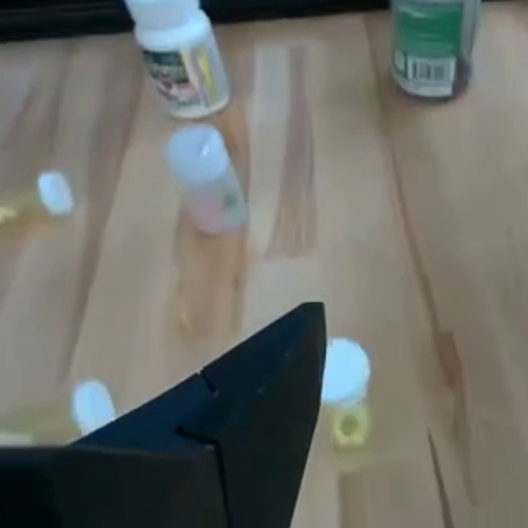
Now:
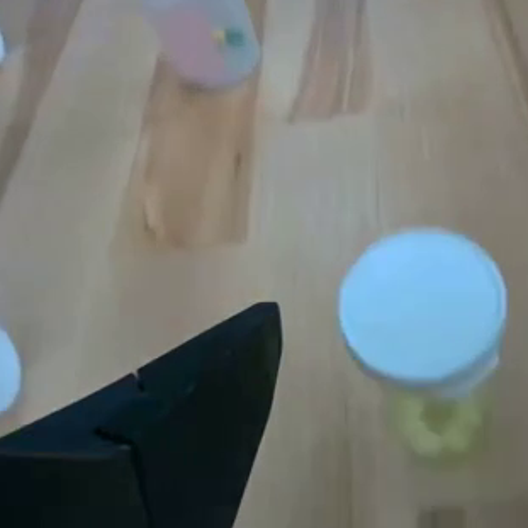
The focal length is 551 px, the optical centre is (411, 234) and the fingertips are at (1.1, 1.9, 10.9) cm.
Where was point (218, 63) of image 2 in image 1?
[221, 219]
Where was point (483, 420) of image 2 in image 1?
[372, 429]
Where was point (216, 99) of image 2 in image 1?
[219, 241]
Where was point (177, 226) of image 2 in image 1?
[199, 325]
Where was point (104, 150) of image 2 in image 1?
[149, 275]
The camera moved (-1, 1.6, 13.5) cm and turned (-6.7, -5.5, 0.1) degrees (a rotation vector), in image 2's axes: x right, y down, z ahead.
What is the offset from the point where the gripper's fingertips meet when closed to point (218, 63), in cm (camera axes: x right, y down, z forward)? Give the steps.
In image 1: (221, 219)
Lens distortion: small
Without the rotation = (221, 219) rotated by (6.7, 5.5, -0.1) degrees = (277, 156)
Parallax in y = 156 - 63 = 93 px
Pixels from centre = 156 - 234 = -78 px
Depth = (focal length · move down - pixels from centre · move ahead) / parallax = (551 · 1.6 - (-78) · 13.5) / 93 = (881.6 - (-1053)) / 93 = 1934.6 / 93 = 20.8 cm
Right of the camera = (x - centre x) · depth / focal length = (218 - 411) · 20.8 / 551 = -7.3 cm
Down from the camera = (y - centre y) · depth / focal length = (63 - 234) · 20.8 / 551 = -6.5 cm
From the fingertips = (right, down, depth) - fingertips = (-7.3, -6.5, 20.8) - (1.1, 1.9, 10.9) = (-8.4, -8.4, 9.9) cm
If I closed now, would that point be between the fingertips? no
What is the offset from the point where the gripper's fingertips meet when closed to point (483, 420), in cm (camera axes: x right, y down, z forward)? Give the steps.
In image 1: (372, 429)
Lens distortion: small
Without the rotation = (372, 429) rotated by (6.7, 5.5, -0.1) degrees = (426, 359)
Parallax in y = 359 - 420 = -61 px
Pixels from centre = 359 - 234 = 125 px
Depth = (focal length · move down - pixels from centre · move ahead) / parallax = (551 · 1.6 - 125 · 13.5) / (-61) = (881.6 - 1687.5) / (-61) = -805.9 / (-61) = 13.2 cm
Right of the camera = (x - centre x) · depth / focal length = (483 - 411) · 13.2 / 551 = 1.7 cm
Down from the camera = (y - centre y) · depth / focal length = (420 - 234) · 13.2 / 551 = 4.5 cm
From the fingertips = (right, down, depth) - fingertips = (1.7, 4.5, 13.2) - (1.1, 1.9, 10.9) = (0.6, 2.6, 2.3) cm
If I closed now, would that point be between the fingertips? no
